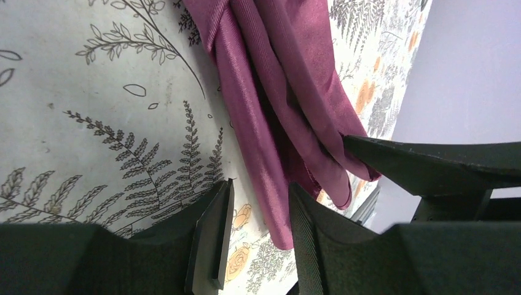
Input: L/R offset to the cloth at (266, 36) from the tips in m? Tell me briefly.
Output: Roughly 0.004 m right for the cloth.
Input: How far must the end effector move forward until its tips are level with the cloth in m? Tell me briefly.
Output: About 0.033 m along the axis.
